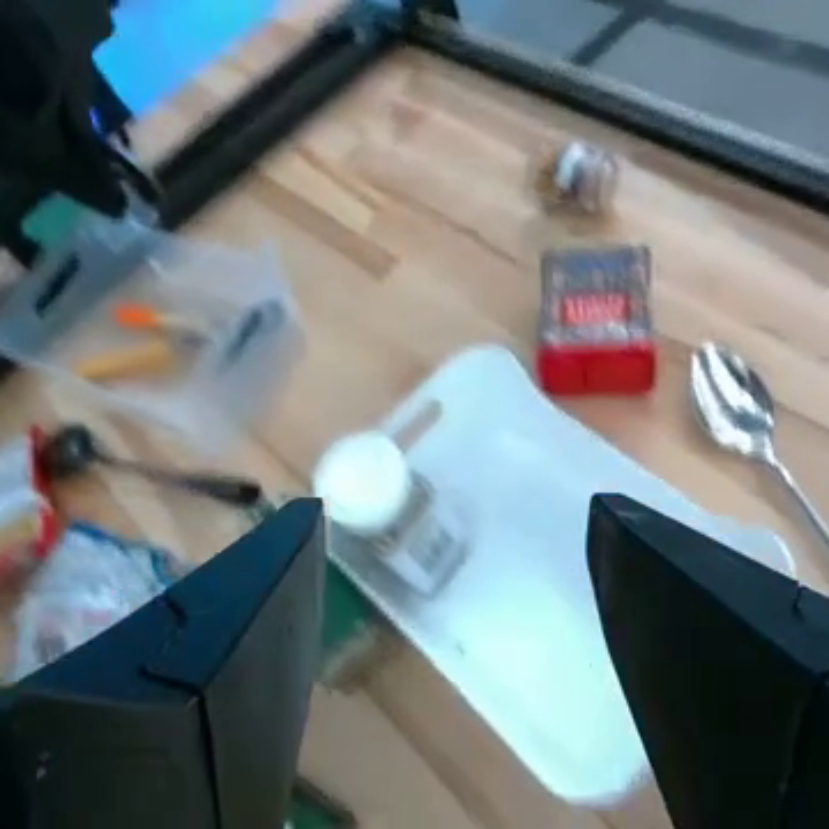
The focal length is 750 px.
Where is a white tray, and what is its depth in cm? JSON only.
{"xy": [505, 632], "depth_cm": 39.7}
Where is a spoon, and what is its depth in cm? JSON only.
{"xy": [731, 392], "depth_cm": 41.2}
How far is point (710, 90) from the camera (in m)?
1.714
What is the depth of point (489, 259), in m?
0.537
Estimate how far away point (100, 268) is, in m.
0.629
